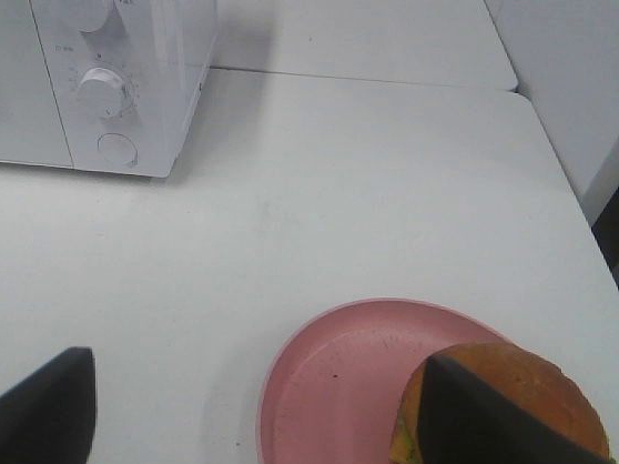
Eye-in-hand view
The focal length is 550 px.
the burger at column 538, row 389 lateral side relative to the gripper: Right
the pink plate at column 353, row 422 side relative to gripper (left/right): Right
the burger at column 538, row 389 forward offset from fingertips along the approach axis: 13.9 cm
